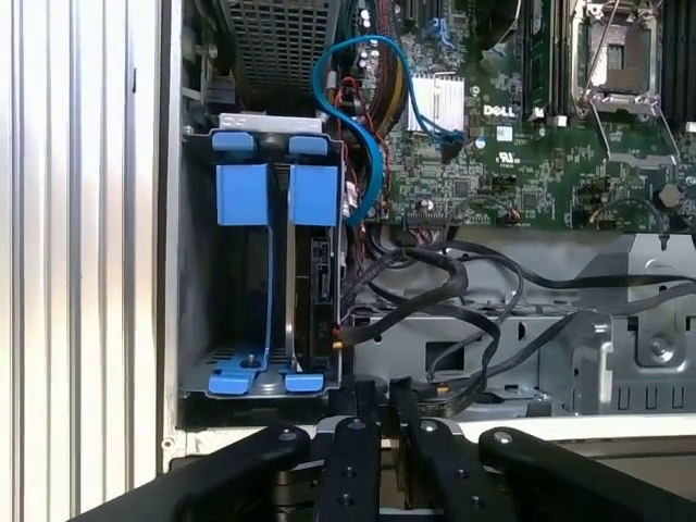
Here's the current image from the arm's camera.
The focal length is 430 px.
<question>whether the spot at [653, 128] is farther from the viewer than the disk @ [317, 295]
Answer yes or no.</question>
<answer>yes</answer>
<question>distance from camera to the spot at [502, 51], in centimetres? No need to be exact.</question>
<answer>Roughly 34 centimetres.</answer>
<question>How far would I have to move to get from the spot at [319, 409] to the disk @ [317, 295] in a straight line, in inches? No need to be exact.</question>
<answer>I'd say 2 inches.</answer>
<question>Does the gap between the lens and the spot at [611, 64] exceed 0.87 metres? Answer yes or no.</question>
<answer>no</answer>
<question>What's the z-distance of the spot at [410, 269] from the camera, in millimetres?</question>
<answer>343 millimetres or so.</answer>
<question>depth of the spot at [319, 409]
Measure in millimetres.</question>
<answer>Looks like 188 millimetres.</answer>
